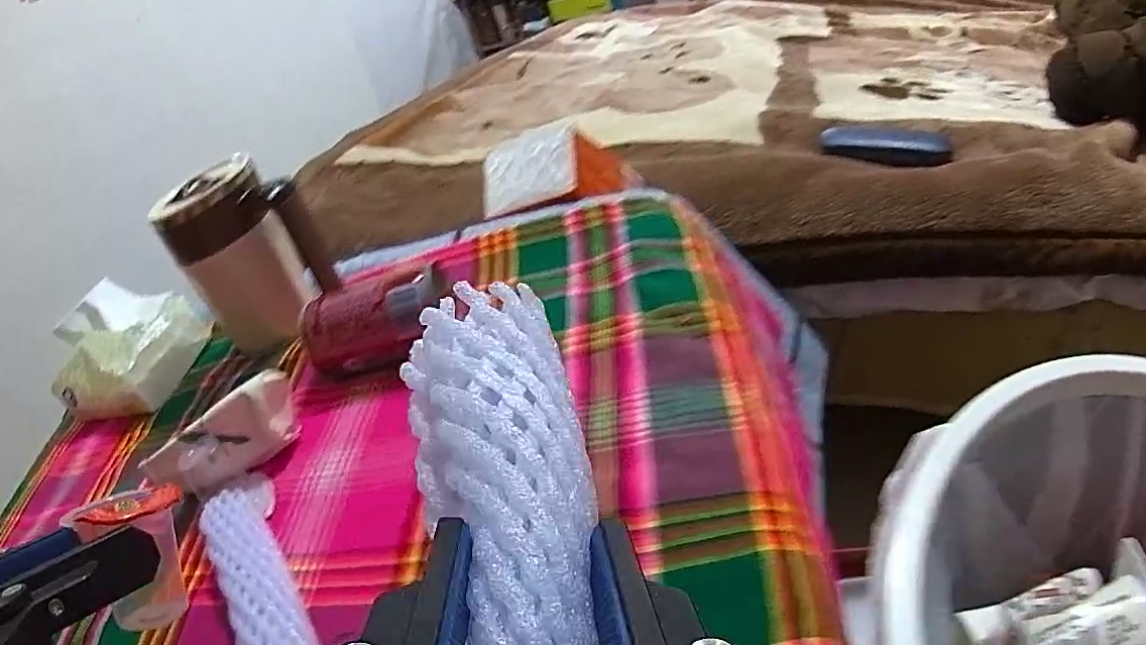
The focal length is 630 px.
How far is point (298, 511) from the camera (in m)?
0.29
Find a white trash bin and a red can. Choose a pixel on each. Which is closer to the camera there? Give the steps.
White trash bin: at (1049, 515), depth ≈ 22.6 cm
Red can: at (360, 328), depth ≈ 33.9 cm
Compare the depths: 22.6 < 33.9
Answer: white trash bin
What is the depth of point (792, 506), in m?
0.21
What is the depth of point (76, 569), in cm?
13.4
